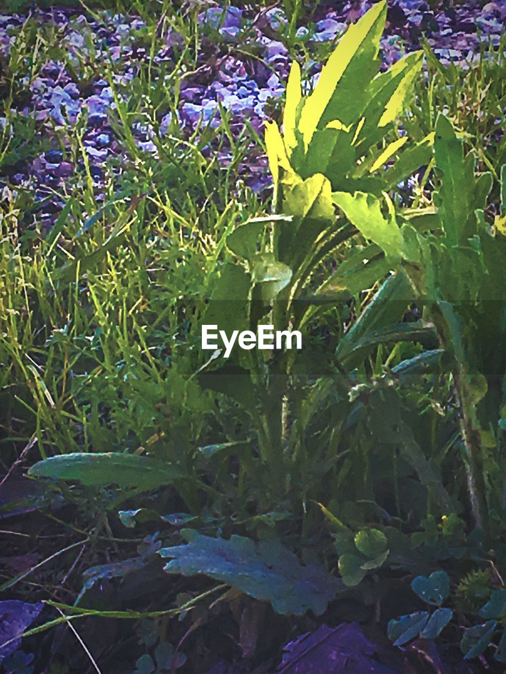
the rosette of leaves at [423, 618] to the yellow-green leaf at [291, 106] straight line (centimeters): 20.7
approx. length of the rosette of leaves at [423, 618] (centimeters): 3.0
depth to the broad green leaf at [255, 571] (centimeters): 40.9
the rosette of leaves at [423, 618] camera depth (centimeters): 39.1
